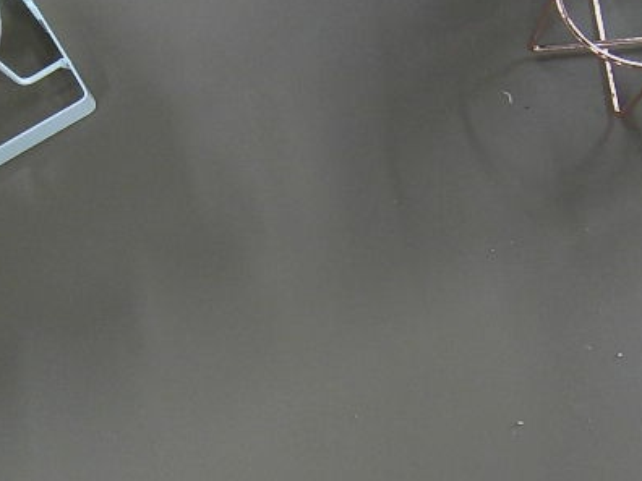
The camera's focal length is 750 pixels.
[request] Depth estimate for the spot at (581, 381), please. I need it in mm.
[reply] about 376 mm
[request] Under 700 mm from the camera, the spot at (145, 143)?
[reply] yes
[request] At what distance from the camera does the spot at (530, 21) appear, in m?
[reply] about 0.429 m
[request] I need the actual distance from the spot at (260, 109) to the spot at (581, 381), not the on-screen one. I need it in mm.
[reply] about 224 mm
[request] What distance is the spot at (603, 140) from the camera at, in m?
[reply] about 0.409 m
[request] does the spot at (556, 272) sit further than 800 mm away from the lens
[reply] no
